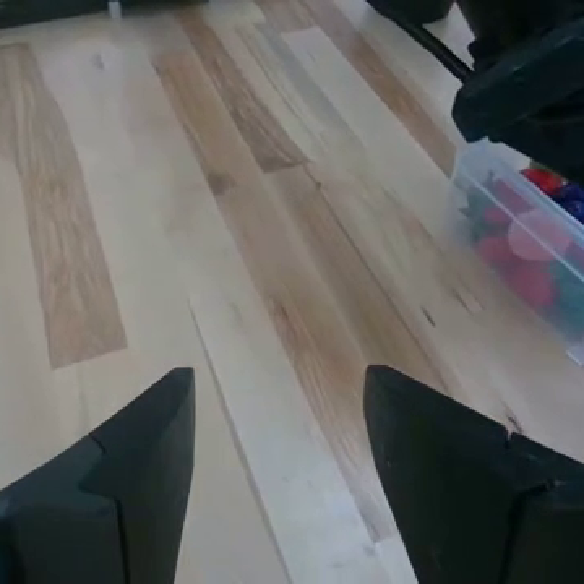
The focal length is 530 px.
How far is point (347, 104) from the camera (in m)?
0.456
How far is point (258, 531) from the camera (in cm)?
25.7
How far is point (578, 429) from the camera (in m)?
0.287
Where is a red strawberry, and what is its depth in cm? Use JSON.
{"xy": [529, 278], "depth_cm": 31.4}
